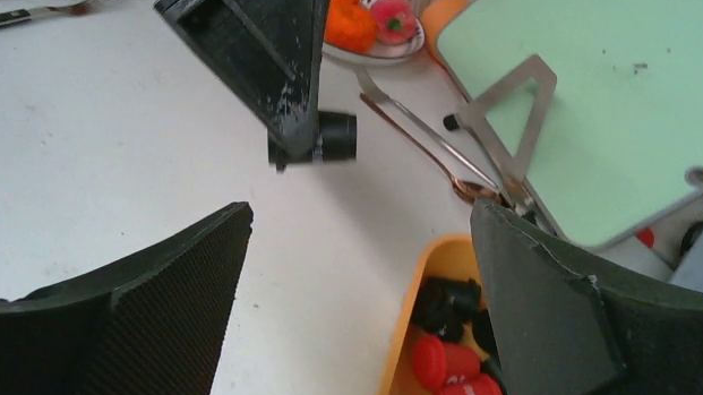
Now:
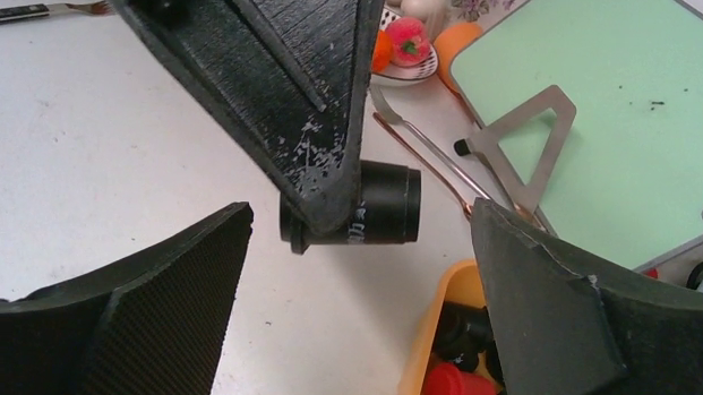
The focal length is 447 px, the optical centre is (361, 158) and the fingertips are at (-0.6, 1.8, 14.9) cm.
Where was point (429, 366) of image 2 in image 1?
[408, 338]
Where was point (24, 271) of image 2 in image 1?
[18, 269]
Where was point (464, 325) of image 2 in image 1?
[447, 298]
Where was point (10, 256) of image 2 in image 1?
[4, 256]
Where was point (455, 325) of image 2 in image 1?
[437, 298]
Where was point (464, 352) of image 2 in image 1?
[448, 324]
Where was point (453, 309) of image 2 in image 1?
[435, 283]
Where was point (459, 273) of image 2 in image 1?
[442, 247]
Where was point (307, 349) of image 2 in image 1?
[294, 328]
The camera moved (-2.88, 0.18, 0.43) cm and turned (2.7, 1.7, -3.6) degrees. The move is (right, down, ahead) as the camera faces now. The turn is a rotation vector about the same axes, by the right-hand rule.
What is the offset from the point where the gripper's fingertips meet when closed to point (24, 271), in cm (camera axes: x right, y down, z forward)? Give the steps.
Match in image 1: (18, 269)
Lens distortion: small
Without the rotation = (18, 269) rotated by (-2.7, -1.7, 3.6) degrees = (-15, 271)
Shift in x = -15 - 24 = -39 px
Pixels from centre = -15 - 361 = -376 px
Depth = (focal length * move right - pixels from centre * move ahead) / shift = (447 * (-2.88) - (-376) * 0.43) / (-39) = (-1287.36 - (-161.68)) / (-39) = -1125.68 / (-39) = 28.9 cm
Right of the camera: about -22.1 cm
Down from the camera: about 7.4 cm
Offset = (right, down, depth) - fingertips = (-22.1, 7.4, 28.9) - (-0.6, 1.8, 14.9) = (-21.5, 5.6, 14.0) cm
Between the fingers? no
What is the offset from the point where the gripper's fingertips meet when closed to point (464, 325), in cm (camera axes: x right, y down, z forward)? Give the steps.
Match in image 1: (447, 298)
Lens distortion: small
Without the rotation = (447, 298) rotated by (-2.7, -1.7, 3.6) degrees = (425, 326)
Shift in x = 425 - 464 = -39 px
Pixels from centre = 425 - 361 = 64 px
Depth = (focal length * move right - pixels from centre * move ahead) / shift = (447 * (-2.88) - 64 * 0.43) / (-39) = (-1287.36 - 27.52) / (-39) = -1314.88 / (-39) = 33.7 cm
Right of the camera = (x - centre x) * depth / focal length = (464 - 361) * 33.7 / 447 = 7.8 cm
Down from the camera = (y - centre y) * depth / focal length = (325 - 158) * 33.7 / 447 = 12.6 cm
Offset = (right, down, depth) - fingertips = (7.8, 12.6, 33.7) - (-0.6, 1.8, 14.9) = (8.4, 10.8, 18.8) cm
Between the fingers? no
